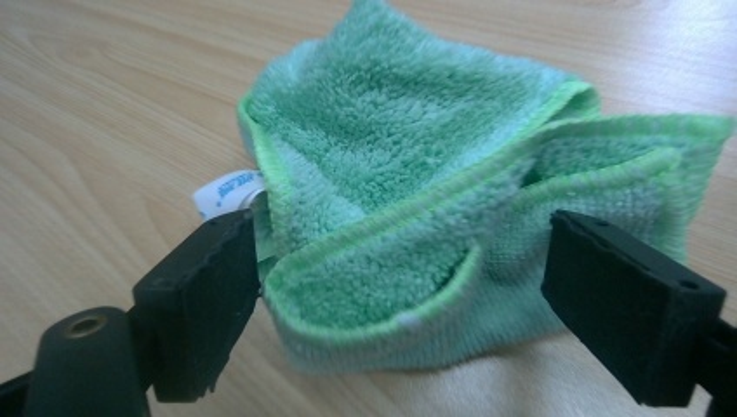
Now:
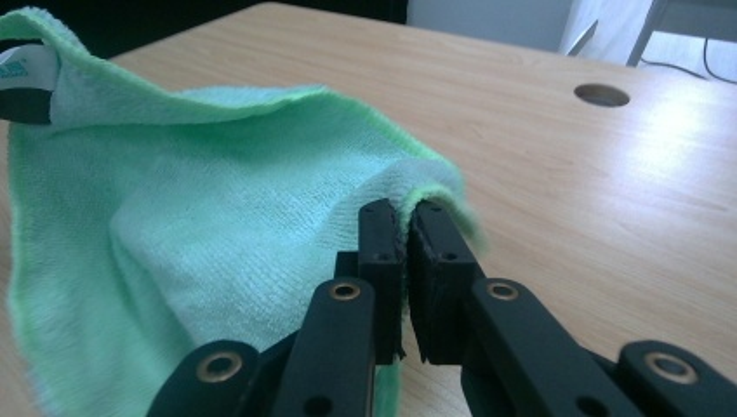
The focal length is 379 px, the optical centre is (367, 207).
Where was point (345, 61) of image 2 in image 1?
[273, 35]
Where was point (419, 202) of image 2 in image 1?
moved
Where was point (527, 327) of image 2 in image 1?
on the gripper
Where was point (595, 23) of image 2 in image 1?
out of view
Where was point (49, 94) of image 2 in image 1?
moved
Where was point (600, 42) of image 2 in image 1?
out of view
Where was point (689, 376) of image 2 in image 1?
on the gripper
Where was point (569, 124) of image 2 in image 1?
out of view
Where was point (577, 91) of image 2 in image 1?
out of view
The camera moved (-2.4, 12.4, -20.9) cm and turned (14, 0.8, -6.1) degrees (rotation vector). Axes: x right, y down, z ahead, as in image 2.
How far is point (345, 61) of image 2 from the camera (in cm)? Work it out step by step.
In image 1: (273, 35)
Lens distortion: small
With the camera's turn undone = (273, 35) rotated by (-14, -0.8, 6.1) degrees = (288, 129)
Shift in y = 129 - 61 = 68 px
Pixels from centre = 129 - 207 = -78 px
Depth = (focal length · move down - pixels from centre · move ahead) / shift = (379 · 12.4 - (-78) · (-20.9)) / 68 = (4699.6 - 1630.2) / 68 = 3069.4 / 68 = 45.1 cm
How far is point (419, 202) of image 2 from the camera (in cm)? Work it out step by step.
In image 1: it moved, so can't triangulate
Estimated depth ≈ 10.2 cm
